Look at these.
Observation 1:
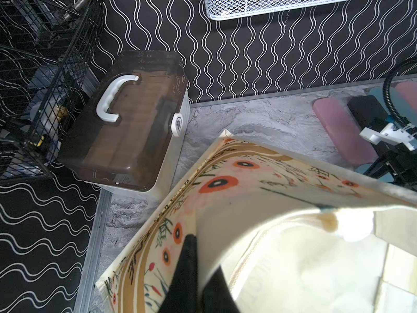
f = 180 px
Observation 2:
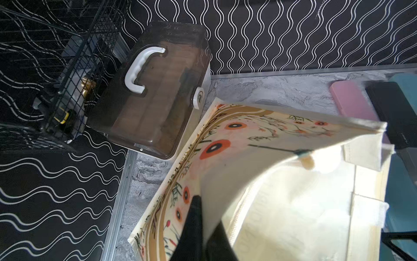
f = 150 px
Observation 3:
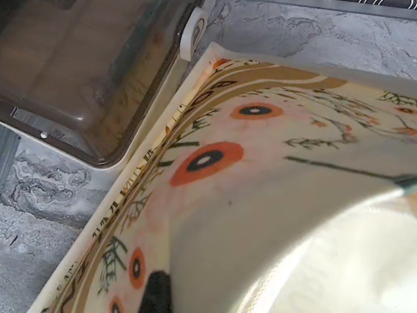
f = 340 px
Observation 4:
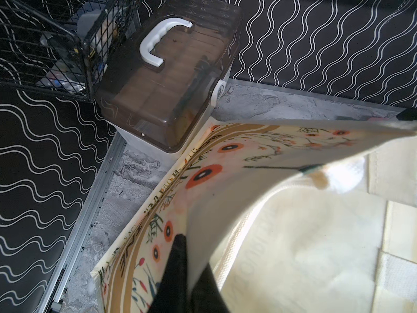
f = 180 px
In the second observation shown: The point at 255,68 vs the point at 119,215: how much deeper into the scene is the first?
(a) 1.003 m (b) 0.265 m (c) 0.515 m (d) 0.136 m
d
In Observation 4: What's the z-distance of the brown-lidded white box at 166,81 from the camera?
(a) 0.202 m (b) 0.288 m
b
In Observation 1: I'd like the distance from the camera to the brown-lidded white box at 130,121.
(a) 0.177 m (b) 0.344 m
b
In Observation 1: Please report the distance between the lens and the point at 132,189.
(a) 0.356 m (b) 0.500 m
a
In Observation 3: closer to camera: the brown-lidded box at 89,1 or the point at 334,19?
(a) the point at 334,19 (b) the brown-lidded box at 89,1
b
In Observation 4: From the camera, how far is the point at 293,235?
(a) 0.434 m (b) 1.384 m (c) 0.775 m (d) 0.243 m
d
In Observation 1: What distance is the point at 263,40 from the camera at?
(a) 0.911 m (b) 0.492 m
b
